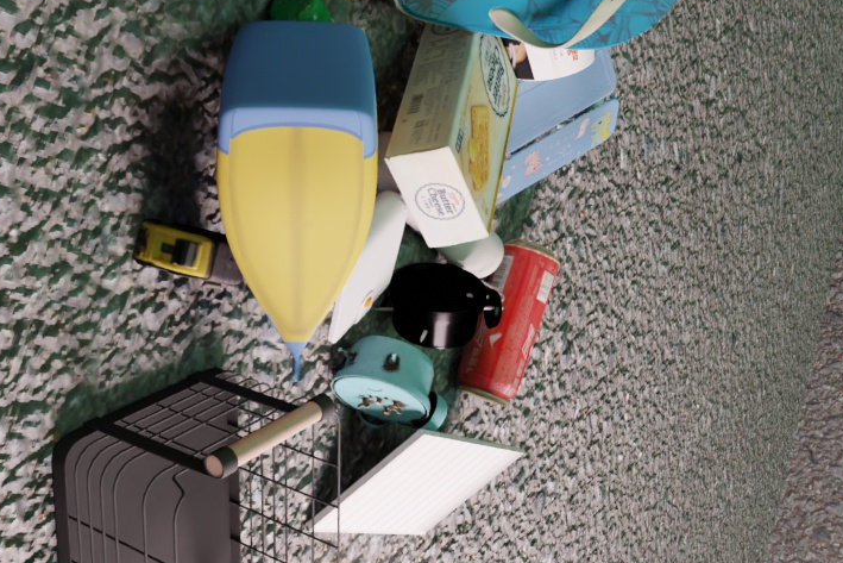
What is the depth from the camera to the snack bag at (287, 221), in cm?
75.8
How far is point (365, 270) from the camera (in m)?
0.889
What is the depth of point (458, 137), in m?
0.908
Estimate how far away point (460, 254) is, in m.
0.975
